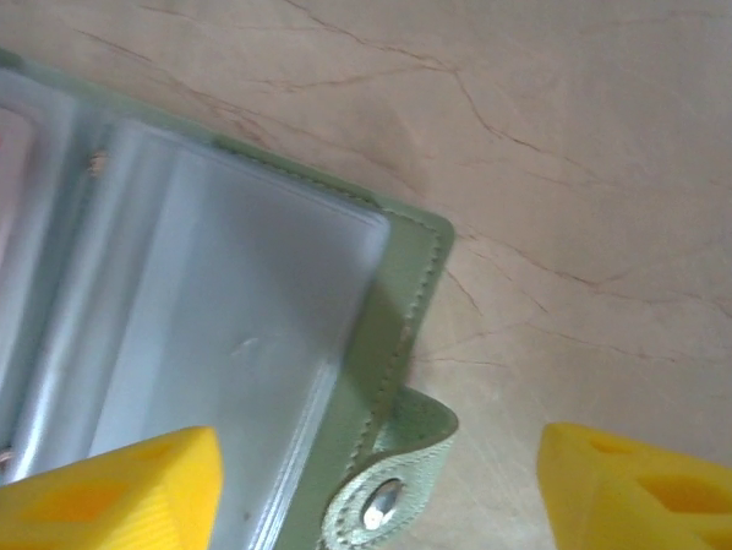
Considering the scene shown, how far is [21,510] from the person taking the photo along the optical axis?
6.4 cm

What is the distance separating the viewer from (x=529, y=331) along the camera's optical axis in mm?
120

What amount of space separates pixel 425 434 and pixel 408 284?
35mm

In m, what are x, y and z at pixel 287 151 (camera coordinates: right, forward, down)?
(-0.018, 0.110, -0.028)

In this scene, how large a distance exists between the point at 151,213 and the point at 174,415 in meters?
0.049

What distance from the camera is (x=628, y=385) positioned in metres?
0.124

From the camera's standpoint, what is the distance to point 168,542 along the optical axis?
73mm

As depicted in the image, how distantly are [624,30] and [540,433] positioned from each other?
10.1 centimetres

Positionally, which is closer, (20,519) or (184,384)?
(20,519)

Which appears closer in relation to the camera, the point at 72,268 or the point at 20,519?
the point at 20,519

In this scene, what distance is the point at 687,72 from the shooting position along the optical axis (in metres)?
0.113

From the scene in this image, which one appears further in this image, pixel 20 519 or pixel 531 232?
pixel 531 232

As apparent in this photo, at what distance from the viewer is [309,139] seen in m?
0.110

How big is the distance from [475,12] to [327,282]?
0.071 m

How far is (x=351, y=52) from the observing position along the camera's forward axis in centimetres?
10.8

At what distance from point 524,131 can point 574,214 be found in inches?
0.93

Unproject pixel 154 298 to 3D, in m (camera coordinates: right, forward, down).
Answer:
(-0.050, 0.113, 0.005)

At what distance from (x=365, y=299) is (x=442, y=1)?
70 millimetres

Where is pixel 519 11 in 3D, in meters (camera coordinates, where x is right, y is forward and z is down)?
(0.035, 0.109, -0.060)

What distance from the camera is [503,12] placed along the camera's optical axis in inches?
4.26

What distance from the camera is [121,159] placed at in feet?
0.355
